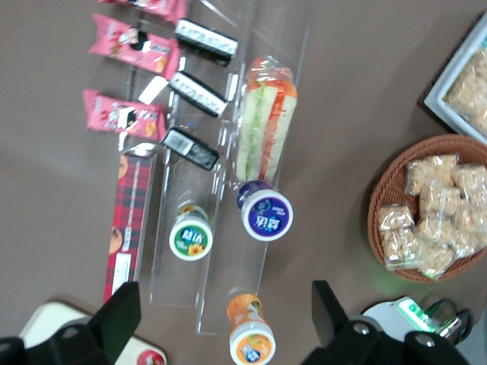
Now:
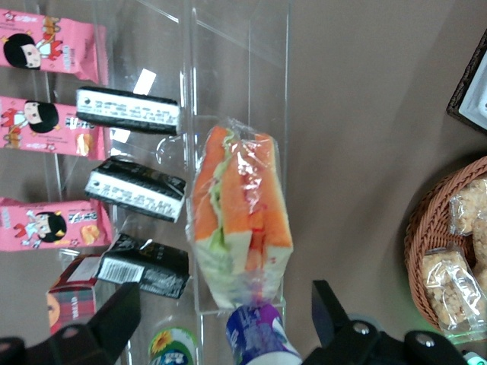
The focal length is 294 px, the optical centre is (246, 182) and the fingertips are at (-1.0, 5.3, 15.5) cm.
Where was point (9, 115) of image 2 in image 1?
[118, 33]
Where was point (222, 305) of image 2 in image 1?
[239, 176]
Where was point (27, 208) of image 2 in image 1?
[114, 100]
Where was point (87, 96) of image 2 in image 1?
[183, 24]
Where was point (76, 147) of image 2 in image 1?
[154, 65]
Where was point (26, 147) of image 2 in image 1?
[122, 58]
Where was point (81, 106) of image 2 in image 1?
[178, 30]
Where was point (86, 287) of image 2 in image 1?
[147, 157]
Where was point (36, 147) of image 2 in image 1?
[129, 59]
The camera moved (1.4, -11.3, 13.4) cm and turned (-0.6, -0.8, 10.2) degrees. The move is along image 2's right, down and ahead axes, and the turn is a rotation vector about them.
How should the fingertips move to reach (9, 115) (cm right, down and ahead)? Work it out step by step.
In image 1: (118, 33)
Lens distortion: small
Corrected for the turn = (118, 33) rotated by (0.6, 0.8, -10.2) degrees = (98, 55)
Shift in x = 98 - 9 = 89 px
Pixels from centre = 98 - 246 = -148 px
Depth = (focal length · move right - pixels from centre · move ahead) / shift = (294 · 1.4 - (-148) · 13.4) / 89 = (411.6 - (-1983.2)) / 89 = 2394.8 / 89 = 26.9 cm
Right of the camera ≈ -22.0 cm
Down from the camera ≈ -6.3 cm
From the fingertips = (right, down, depth) - fingertips = (-22.0, -6.3, 26.9) - (-1.0, 5.3, 15.5) = (-21.0, -11.6, 11.4) cm
Is that point where the fingertips would close? no
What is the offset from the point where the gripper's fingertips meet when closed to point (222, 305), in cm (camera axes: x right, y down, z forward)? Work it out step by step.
In image 1: (239, 176)
Lens distortion: small
Corrected for the turn = (239, 176) rotated by (0.6, 0.8, -10.2) degrees = (242, 174)
Shift in y = 174 - 305 = -131 px
Pixels from centre = 174 - 182 = -8 px
Depth = (focal length · move down - pixels from centre · move ahead) / shift = (294 · (-11.3) - (-8) · 13.4) / (-131) = (-3322.2 - (-107.2)) / (-131) = -3215 / (-131) = 24.5 cm
Right of the camera = (x - centre x) · depth / focal length = (222 - 246) · 24.5 / 294 = -2.0 cm
Down from the camera = (y - centre y) · depth / focal length = (305 - 182) · 24.5 / 294 = 10.2 cm
From the fingertips = (right, down, depth) - fingertips = (-2.0, 10.2, 24.5) - (-1.0, 5.3, 15.5) = (-1.0, 4.9, 9.0) cm
Is that point where the fingertips would close? no
